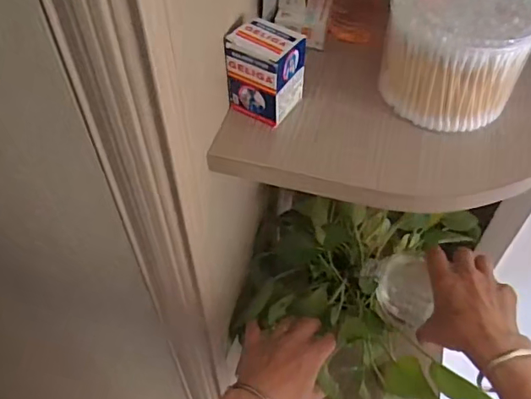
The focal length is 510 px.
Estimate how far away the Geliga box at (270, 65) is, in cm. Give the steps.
Edges: (263, 19), (264, 122)
Actual size ≈ 7.4 cm
Size in pixels = √((264 - 263)² + (122 - 19)²) = 103 px
Distance = focal length × actual size / size in pixels = 510 × 7.4 / 103 = 36.6 cm
